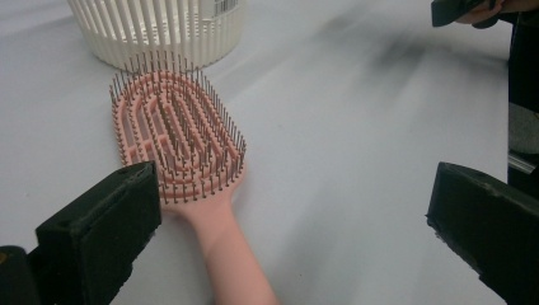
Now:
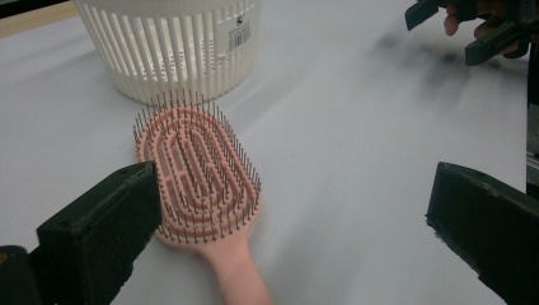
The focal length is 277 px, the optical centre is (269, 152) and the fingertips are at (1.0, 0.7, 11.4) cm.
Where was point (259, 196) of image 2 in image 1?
[244, 160]
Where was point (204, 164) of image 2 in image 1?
[186, 129]
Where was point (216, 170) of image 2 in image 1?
[199, 135]
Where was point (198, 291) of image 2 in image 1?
[178, 255]
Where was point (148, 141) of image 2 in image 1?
[126, 106]
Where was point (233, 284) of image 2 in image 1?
[217, 250]
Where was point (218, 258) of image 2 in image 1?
[199, 218]
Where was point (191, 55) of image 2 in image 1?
[175, 26]
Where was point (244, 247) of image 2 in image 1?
[228, 209]
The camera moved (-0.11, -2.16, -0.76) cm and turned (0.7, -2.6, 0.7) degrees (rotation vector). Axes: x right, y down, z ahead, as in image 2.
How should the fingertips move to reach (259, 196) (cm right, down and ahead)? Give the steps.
Same point in image 1: (244, 160)
Lens distortion: small
Corrected for the turn = (244, 160) rotated by (-0.7, 2.6, -0.7) degrees = (257, 164)
Shift in y = 164 - 196 = -32 px
Pixels from centre = 164 - 152 = 12 px
Depth = (focal length * move down - pixels from centre * move ahead) / shift = (277 * (-2.16) - 12 * (-0.76)) / (-32) = (-598.32 - (-9.12)) / (-32) = -589.2 / (-32) = 18.4 cm
Right of the camera = (x - centre x) * depth / focal length = (259 - 269) * 18.4 / 277 = -0.7 cm
Down from the camera = (y - centre y) * depth / focal length = (196 - 152) * 18.4 / 277 = 2.9 cm
From the fingertips = (right, down, depth) - fingertips = (-0.7, 2.9, 18.4) - (1.0, 0.7, 11.4) = (-1.7, 2.2, 7.0) cm
Between the fingers? no
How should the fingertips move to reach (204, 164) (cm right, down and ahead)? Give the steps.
Same point in image 1: (186, 129)
Lens distortion: small
Corrected for the turn = (186, 129) rotated by (-0.7, 2.6, -0.7) degrees = (199, 134)
Shift in y = 134 - 164 = -30 px
Pixels from centre = 134 - 152 = -18 px
Depth = (focal length * move down - pixels from centre * move ahead) / shift = (277 * (-2.16) - (-18) * (-0.76)) / (-30) = (-598.32 - 13.68) / (-30) = -612 / (-30) = 20.4 cm
Right of the camera = (x - centre x) * depth / focal length = (204 - 269) * 20.4 / 277 = -4.8 cm
Down from the camera = (y - centre y) * depth / focal length = (164 - 152) * 20.4 / 277 = 0.9 cm
From the fingertips = (right, down, depth) - fingertips = (-4.8, 0.9, 20.4) - (1.0, 0.7, 11.4) = (-5.8, 0.2, 9.0) cm
Between the fingers? no
